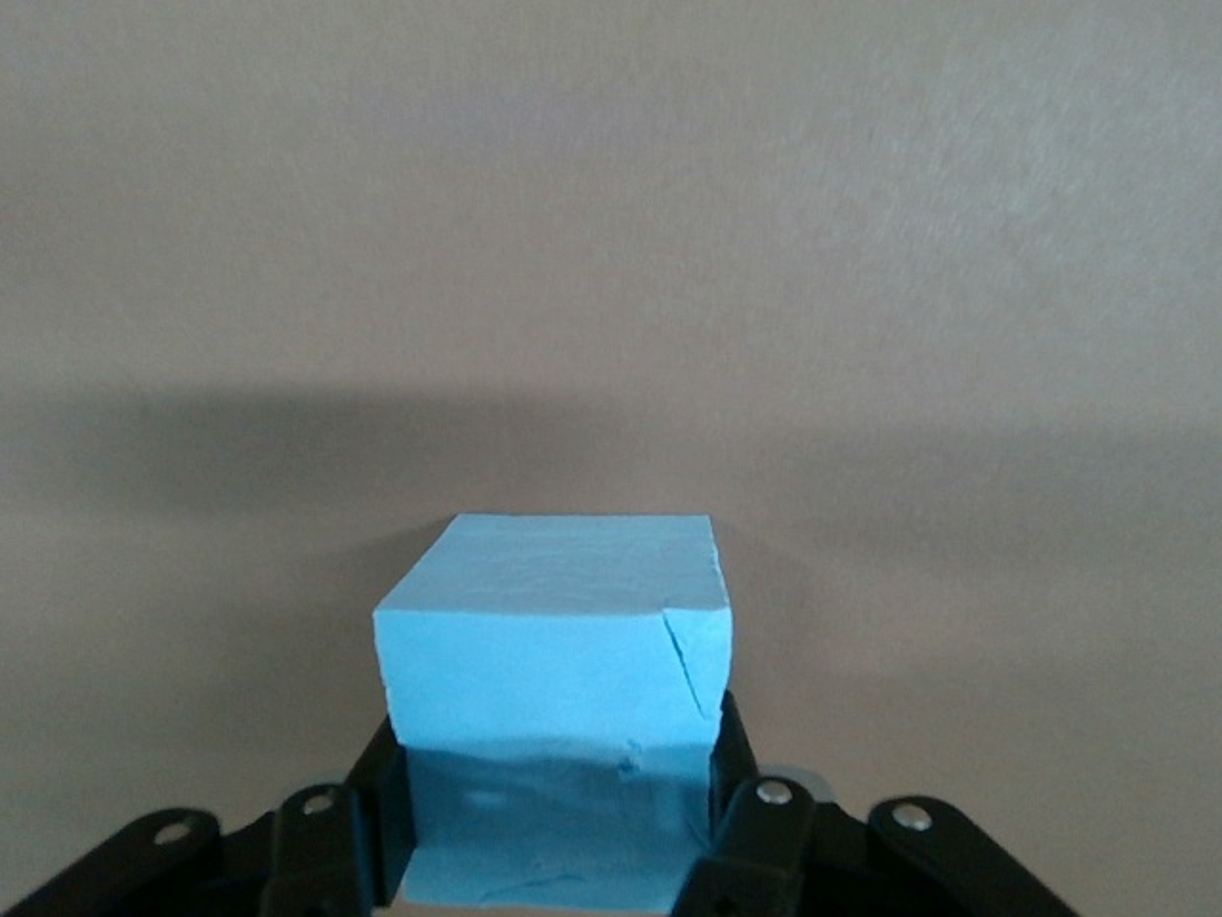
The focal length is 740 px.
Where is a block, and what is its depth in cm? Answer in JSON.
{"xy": [554, 648], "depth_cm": 12.5}
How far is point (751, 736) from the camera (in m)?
0.188
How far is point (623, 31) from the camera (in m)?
0.159
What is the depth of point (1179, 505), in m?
0.171
